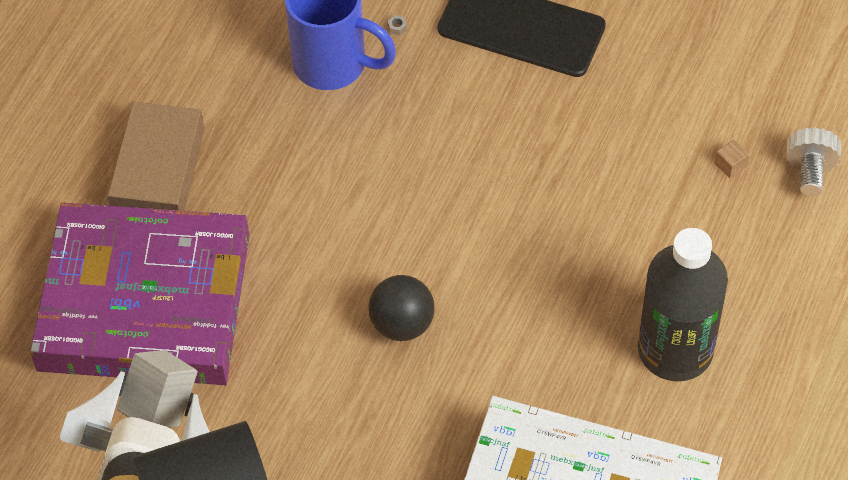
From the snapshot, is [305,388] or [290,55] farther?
[290,55]

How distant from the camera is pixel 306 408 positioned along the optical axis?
190.6cm

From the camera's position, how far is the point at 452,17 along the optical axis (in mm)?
2108

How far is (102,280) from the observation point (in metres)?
1.933

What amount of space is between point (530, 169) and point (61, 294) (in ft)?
1.422

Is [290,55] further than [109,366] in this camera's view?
Yes

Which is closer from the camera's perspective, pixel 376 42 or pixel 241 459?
pixel 241 459

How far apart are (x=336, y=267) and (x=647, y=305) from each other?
293 mm

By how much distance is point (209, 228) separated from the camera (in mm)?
1959

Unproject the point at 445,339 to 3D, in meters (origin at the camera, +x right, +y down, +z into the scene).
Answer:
(0.019, 0.086, 1.939)

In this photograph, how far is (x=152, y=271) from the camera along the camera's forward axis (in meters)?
1.937

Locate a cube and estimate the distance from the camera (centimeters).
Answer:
(731, 158), 200.5 centimeters

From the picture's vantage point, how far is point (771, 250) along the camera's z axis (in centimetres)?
198.0

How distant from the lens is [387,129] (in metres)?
2.053

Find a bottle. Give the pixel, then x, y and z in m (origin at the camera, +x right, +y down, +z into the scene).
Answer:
(682, 307), at (0.208, 0.054, 1.810)

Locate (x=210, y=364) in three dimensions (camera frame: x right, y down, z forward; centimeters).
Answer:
(-17.9, 10.5, 188.9)

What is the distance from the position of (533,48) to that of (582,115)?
0.272ft

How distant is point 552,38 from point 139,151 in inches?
15.70

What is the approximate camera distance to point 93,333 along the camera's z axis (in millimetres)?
1906
